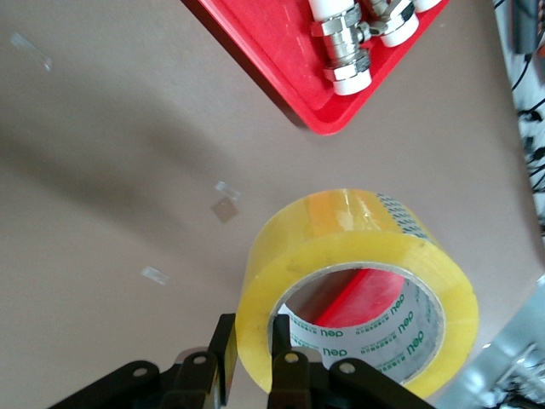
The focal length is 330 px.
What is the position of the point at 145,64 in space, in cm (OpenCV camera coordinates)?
(-11.7, -13.0, 29.6)

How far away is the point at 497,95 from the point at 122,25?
565 mm

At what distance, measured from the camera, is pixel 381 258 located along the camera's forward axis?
5.03 inches

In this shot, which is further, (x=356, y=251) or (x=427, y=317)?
(x=427, y=317)

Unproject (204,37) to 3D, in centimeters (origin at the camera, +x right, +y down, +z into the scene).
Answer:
(-6.6, -16.0, 30.9)

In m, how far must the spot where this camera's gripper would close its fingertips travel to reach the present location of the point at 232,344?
0.02

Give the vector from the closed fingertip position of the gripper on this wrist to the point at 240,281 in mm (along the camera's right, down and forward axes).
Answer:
(-37, 39, 291)

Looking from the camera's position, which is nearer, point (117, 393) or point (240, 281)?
point (117, 393)

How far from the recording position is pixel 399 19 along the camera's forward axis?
34.3 cm

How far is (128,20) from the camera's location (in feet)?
0.91

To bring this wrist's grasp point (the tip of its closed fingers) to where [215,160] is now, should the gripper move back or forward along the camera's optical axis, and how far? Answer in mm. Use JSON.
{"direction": "forward", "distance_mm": 201}

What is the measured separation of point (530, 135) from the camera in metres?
0.64

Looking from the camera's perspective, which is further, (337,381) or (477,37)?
(477,37)

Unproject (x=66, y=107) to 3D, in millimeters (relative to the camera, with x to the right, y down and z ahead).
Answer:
(-180, -87, 283)

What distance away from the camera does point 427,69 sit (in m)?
0.45

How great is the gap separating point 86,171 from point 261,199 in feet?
0.64

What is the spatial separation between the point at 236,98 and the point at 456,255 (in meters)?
0.59

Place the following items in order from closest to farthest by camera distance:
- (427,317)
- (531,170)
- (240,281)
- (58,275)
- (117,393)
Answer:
(117,393), (427,317), (58,275), (240,281), (531,170)

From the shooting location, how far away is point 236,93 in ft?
1.13

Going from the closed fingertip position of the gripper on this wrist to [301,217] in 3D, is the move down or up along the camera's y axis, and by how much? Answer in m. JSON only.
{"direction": "up", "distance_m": 0.058}

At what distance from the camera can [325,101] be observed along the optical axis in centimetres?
39.6

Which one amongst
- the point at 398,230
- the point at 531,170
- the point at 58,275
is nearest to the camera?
the point at 398,230

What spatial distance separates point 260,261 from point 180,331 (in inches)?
13.98

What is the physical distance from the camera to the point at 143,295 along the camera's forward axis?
394 millimetres

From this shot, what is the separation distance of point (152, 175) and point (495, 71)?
538 millimetres

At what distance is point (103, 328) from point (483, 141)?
654mm

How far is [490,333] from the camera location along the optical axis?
39.34 inches
